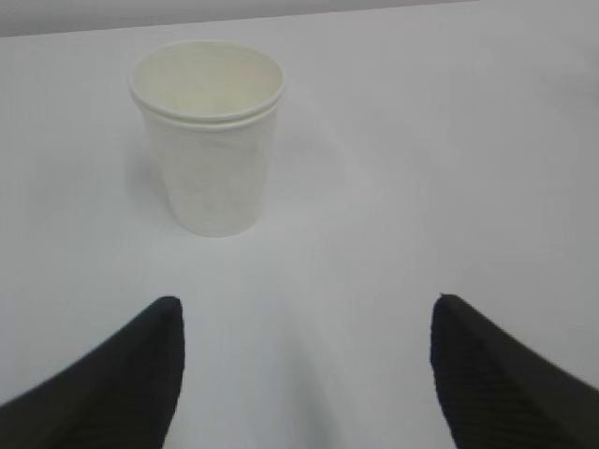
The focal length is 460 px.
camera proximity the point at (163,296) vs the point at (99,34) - the point at (163,296)
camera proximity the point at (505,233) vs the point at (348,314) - the point at (348,314)
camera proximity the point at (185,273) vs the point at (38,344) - the point at (38,344)
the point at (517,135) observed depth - 0.348 meters
